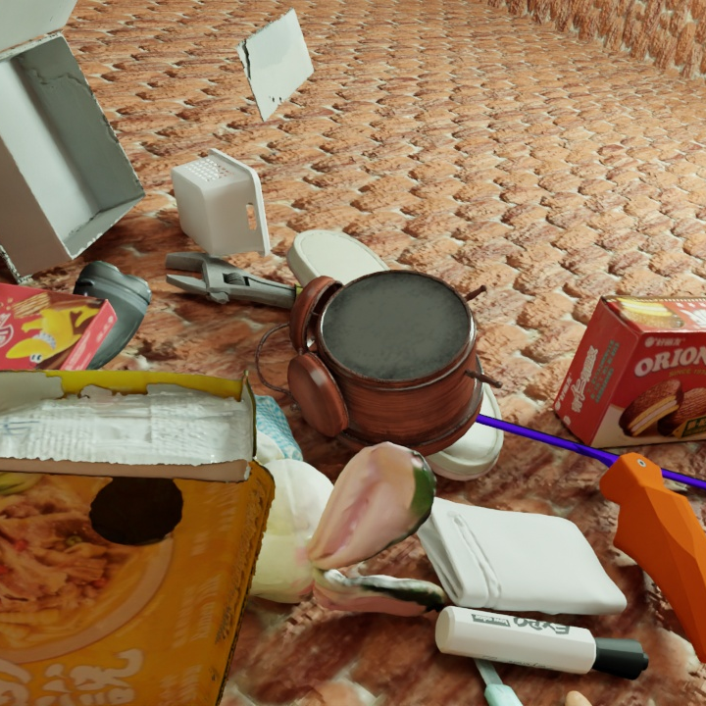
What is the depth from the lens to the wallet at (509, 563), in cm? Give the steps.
Edge pixels: (424, 551), (612, 580)
True size across the line of sight ≈ 11.6 cm
Size in pixels = √((612 − 424)² + (580 − 551)²) = 190 px
Focal length ≈ 900 px
Depth = focal length × true size ÷ size in pixels = 900 × 11.6 ÷ 190 = 54.9 cm
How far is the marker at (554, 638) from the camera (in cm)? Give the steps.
Edge pixels: (435, 627), (647, 662)
True size across the line of sight ≈ 12.0 cm
Size in pixels = √((647 − 435)² + (662 − 627)²) = 215 px
Depth = focal length × true size ÷ size in pixels = 900 × 12.0 ÷ 215 = 50.2 cm
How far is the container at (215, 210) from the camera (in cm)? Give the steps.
Edge pixels: (218, 149), (218, 258)
True size across the line of sight ≈ 10.0 cm
Size in pixels = 258 − 149 = 109 px
Depth = focal length × true size ÷ size in pixels = 900 × 10.0 ÷ 109 = 82.6 cm
